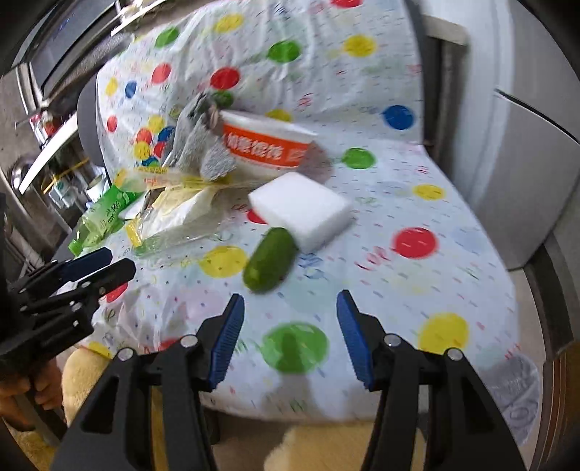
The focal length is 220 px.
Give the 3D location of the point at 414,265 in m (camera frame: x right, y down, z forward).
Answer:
(0.117, 0.019, 0.187)

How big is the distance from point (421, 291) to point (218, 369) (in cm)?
17.3

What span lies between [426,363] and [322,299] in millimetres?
124

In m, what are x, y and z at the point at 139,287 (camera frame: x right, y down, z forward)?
(-0.169, 0.048, 0.207)

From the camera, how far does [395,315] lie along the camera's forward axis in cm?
16.1

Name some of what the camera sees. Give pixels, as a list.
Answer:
- cream fluffy rug [319, 446]

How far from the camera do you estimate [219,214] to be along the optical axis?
281 mm

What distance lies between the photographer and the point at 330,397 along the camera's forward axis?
0.135 m

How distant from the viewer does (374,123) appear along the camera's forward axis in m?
0.315

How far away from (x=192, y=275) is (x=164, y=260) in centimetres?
5.1

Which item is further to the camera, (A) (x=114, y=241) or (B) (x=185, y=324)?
(A) (x=114, y=241)

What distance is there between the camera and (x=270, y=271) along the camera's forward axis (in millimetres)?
192

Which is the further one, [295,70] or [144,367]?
[295,70]

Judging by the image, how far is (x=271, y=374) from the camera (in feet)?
0.494

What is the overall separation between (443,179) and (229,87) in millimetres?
367

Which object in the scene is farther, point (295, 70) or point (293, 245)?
point (295, 70)

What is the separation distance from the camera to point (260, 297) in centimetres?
19.4

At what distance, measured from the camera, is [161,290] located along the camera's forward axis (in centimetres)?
20.3
